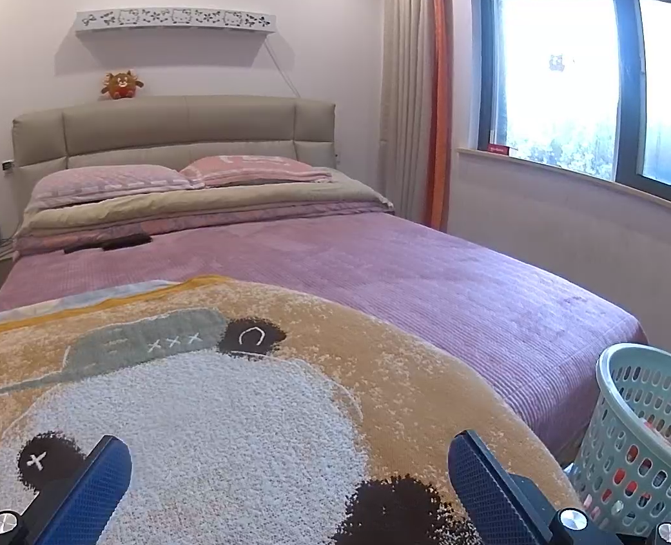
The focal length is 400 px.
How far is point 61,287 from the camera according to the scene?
873mm

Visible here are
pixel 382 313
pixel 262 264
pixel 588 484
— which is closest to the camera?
pixel 588 484

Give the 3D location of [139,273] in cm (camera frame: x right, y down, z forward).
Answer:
(-53.4, -0.8, 99.4)

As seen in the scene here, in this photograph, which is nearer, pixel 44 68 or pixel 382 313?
pixel 382 313

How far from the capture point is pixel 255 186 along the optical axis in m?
1.668

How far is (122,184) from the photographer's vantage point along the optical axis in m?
1.431

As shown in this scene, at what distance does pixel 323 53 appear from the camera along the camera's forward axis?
7.922ft

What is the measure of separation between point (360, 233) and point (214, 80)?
1398mm

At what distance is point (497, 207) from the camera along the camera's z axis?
7.006 feet

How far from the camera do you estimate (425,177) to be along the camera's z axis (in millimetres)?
2424

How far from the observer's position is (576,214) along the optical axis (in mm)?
1719

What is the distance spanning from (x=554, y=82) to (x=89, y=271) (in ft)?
7.729

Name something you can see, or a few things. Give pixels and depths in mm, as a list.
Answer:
- panda blanket (194, 450): 191 mm
- padded headboard (169, 128): 1877 mm

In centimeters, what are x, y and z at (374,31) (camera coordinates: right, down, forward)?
(33.1, -180.5, 255.3)

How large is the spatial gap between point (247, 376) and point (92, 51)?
7.497ft

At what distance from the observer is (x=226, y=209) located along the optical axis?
5.090 ft

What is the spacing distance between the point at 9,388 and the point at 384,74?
9.493ft

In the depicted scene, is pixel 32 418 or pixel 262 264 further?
pixel 262 264
